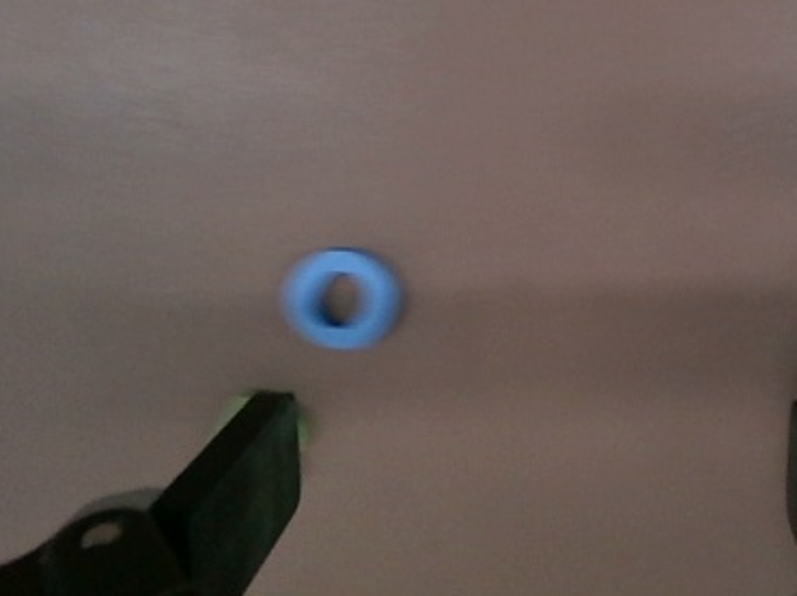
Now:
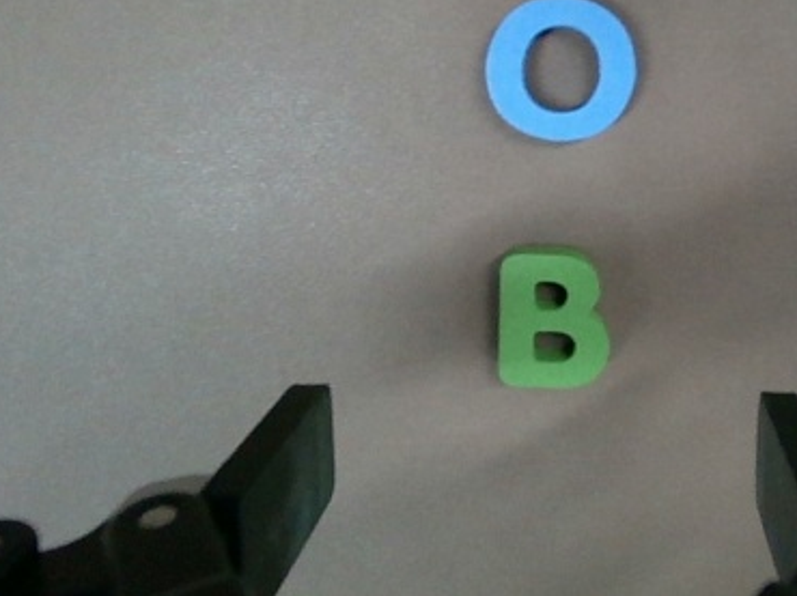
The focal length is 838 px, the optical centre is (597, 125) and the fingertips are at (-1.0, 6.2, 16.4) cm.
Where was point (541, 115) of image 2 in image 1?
[319, 327]
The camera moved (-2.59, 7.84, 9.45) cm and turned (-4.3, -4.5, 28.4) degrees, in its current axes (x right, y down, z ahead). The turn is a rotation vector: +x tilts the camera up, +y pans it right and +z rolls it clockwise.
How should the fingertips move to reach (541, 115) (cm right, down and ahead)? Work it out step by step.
Match in image 1: (319, 327)
Lens distortion: small
Corrected for the turn = (319, 327) rotated by (4.3, 4.5, -28.4) degrees = (501, 349)
Disparity in y = 349 − 115 = 234 px
Pixels from centre = 349 − 125 = 224 px
Depth = (focal length × move down − pixels from centre × move ahead) / disparity = (838 × 7.84 − 224 × 9.45) / 234 = (6569.92 − 2116.8) / 234 = 4453.12 / 234 = 19.0 cm
Right of the camera = (x − centre x) × depth / focal length = (541 − 597) × 19.0 / 838 = -1.3 cm
Down from the camera = (y − centre y) × depth / focal length = (115 − 125) × 19.0 / 838 = -0.2 cm
From the fingertips = (right, down, depth) − fingertips = (-1.3, -0.2, 19.0) − (-1.0, 6.2, 16.4) = (-0.3, -6.4, 2.6) cm
Is that point where the fingertips would close? no
